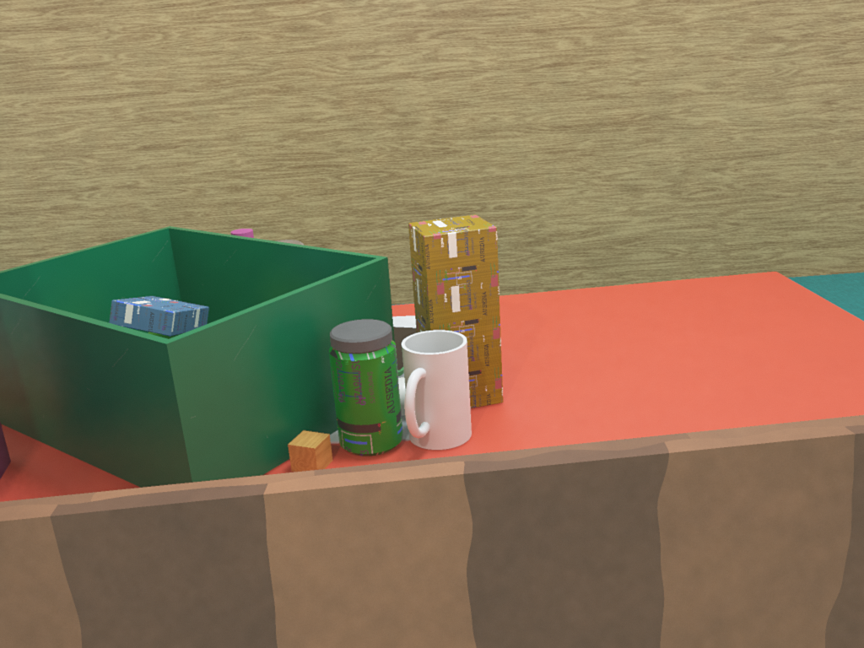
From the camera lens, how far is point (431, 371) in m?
0.819

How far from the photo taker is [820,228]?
11.583 feet

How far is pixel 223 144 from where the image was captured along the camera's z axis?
3338mm

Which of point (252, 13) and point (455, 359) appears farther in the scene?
point (252, 13)

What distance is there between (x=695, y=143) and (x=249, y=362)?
300.3 cm

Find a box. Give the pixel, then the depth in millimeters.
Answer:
(158, 315), 929 millimeters

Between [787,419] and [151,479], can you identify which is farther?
[787,419]

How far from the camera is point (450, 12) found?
319.1cm

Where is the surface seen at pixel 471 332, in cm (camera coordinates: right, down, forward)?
(4.3, 1.0, 90.4)

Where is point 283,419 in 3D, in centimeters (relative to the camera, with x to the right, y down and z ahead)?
(-15.1, 9.8, 83.4)

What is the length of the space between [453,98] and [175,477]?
2765 mm

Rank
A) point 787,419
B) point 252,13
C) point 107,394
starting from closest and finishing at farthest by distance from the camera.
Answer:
point 107,394 < point 787,419 < point 252,13

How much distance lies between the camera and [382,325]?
834 mm

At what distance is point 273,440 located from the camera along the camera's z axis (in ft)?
2.714

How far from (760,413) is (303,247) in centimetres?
55.6

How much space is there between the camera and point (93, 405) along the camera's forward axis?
82.0cm

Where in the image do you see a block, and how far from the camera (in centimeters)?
[310,451], 81.2 centimeters

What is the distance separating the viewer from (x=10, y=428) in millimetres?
962

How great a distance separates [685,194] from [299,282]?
9.137 feet
